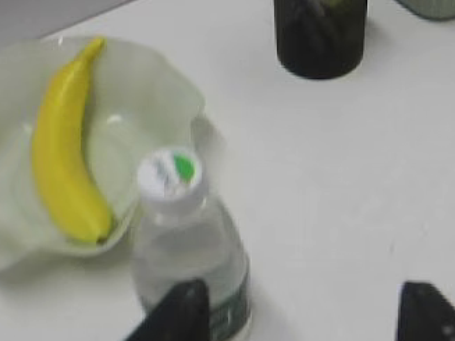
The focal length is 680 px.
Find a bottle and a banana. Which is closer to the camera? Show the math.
Bottle: at (188, 241), depth ≈ 33.0 cm
Banana: at (80, 210), depth ≈ 44.6 cm
Depths: 33.0 < 44.6
Answer: bottle
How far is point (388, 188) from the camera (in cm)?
51.1
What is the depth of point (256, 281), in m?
0.465
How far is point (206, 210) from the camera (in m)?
0.332
